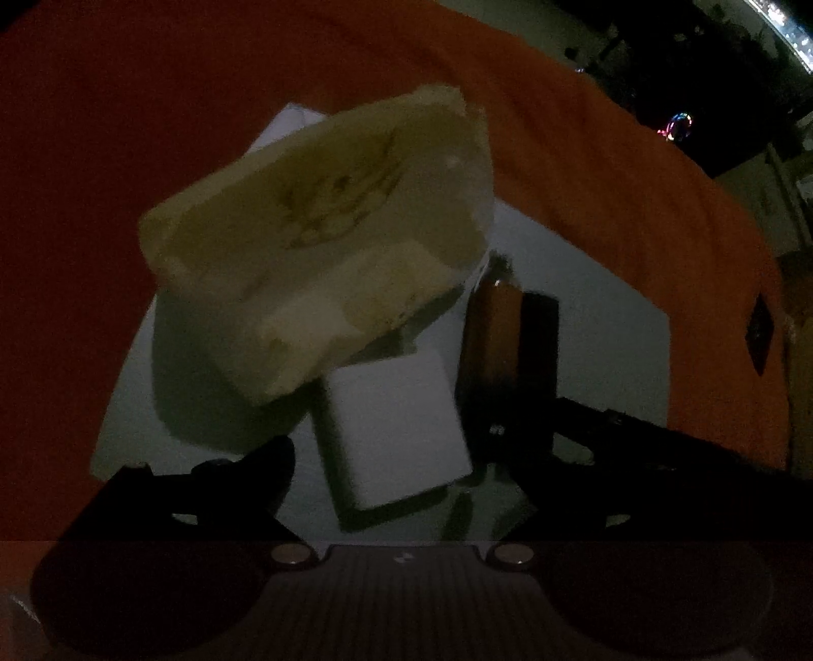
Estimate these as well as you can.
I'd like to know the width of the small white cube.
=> About 5.5 centimeters
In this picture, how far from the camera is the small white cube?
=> About 16.8 centimeters
